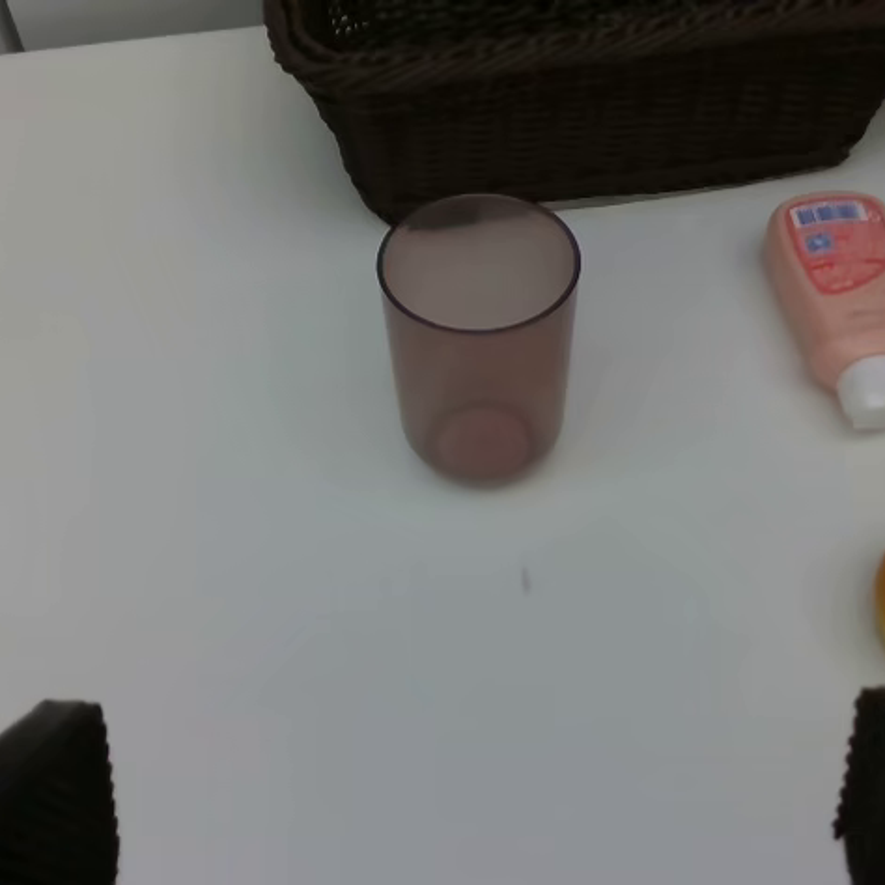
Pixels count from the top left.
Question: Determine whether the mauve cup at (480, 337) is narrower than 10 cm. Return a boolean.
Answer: true

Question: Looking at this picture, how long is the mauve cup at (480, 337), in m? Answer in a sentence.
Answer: The overall length of the mauve cup at (480, 337) works out to 0.106 m.

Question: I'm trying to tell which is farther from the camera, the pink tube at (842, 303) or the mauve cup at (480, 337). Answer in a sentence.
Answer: From the camera's viewpoint, the farther of the pink tube at (842, 303) and the mauve cup at (480, 337) is the pink tube.

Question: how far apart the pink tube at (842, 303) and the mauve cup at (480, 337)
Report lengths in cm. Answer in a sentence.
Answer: The Euclidean distance from the pink tube at (842, 303) to the mauve cup at (480, 337) measures 16.9 cm.

